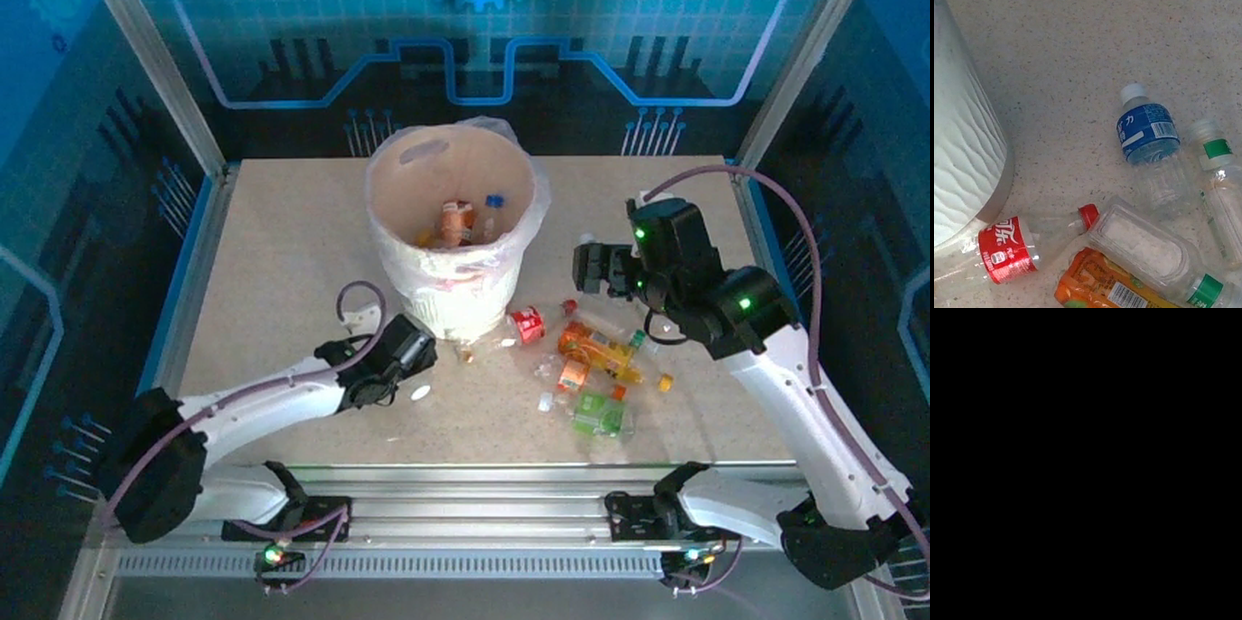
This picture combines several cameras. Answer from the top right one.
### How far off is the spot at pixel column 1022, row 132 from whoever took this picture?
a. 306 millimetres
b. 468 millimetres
b.

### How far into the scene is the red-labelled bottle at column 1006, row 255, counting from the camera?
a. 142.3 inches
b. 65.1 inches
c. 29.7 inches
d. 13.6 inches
d.

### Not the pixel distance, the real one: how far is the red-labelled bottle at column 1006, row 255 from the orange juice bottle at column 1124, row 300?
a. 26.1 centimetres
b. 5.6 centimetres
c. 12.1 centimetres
c.

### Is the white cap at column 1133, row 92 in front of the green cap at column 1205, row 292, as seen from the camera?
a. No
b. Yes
a.

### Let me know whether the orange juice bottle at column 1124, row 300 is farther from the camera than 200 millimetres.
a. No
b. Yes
b.

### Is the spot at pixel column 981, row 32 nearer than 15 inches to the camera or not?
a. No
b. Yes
a.

